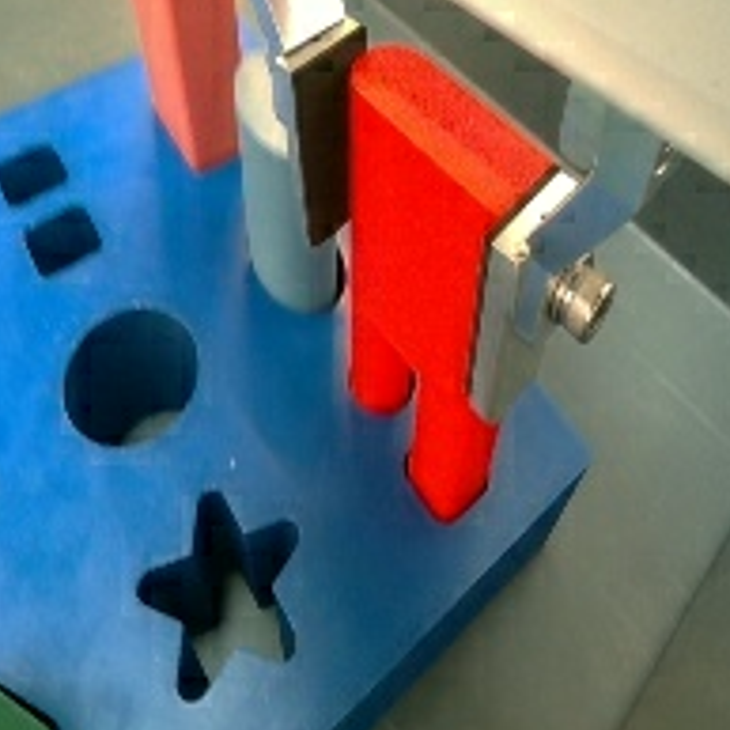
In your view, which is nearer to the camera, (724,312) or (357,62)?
(357,62)

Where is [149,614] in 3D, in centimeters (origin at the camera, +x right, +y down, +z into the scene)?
(-5.8, 5.0, 15.7)

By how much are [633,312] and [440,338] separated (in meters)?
0.18

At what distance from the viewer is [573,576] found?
0.22 metres

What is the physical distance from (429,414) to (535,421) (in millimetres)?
54

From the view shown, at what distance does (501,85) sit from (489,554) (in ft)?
0.78

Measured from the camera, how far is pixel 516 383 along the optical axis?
0.13 m

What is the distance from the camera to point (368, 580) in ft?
0.54

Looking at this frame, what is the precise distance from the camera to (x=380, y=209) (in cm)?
13.9

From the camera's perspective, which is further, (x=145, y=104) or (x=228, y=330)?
(x=145, y=104)

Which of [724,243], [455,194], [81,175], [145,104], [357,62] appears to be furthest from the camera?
[724,243]

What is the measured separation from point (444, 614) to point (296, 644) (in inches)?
1.62

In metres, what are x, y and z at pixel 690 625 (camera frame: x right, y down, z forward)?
(0.115, 0.069, 0.200)

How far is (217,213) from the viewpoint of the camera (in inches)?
8.96

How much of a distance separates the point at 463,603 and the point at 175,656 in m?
0.08

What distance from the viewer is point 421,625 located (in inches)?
6.32

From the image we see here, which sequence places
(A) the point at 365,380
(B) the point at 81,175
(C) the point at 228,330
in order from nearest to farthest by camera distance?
1. (A) the point at 365,380
2. (C) the point at 228,330
3. (B) the point at 81,175

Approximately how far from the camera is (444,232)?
4.86 inches

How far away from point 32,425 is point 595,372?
22.0 cm

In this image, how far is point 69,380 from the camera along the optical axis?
0.642ft

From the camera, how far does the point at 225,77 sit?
0.23m

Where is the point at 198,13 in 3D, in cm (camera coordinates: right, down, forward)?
(-5.7, -9.0, 20.7)
